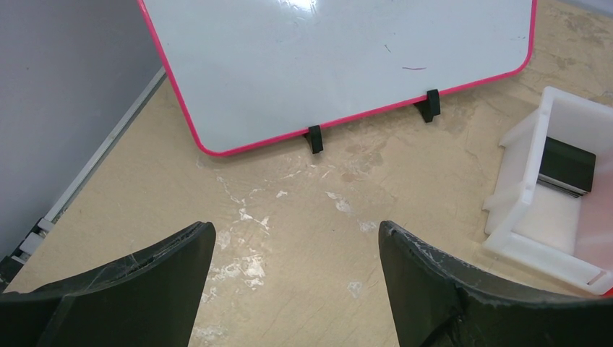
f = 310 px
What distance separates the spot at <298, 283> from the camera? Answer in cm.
The camera is 33.4 centimeters from the spot at <298, 283>.
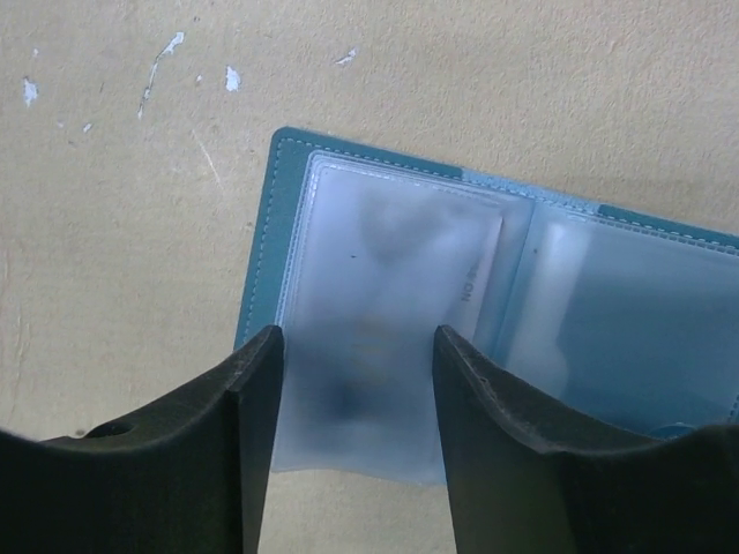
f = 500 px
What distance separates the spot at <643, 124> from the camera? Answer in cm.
The camera is 14.5 centimeters from the spot at <643, 124>.
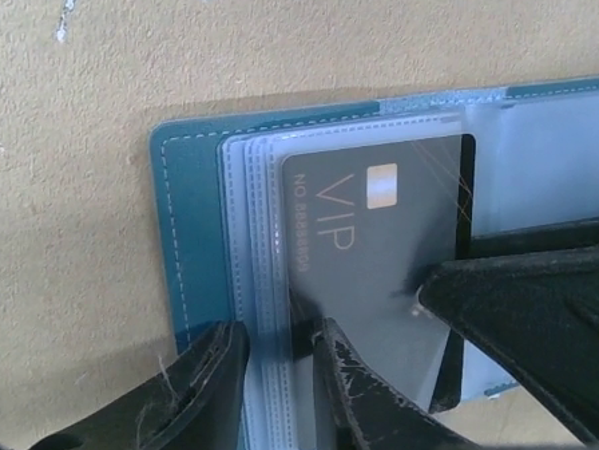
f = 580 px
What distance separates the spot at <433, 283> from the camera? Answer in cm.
The camera is 15.2 centimeters from the spot at <433, 283>.
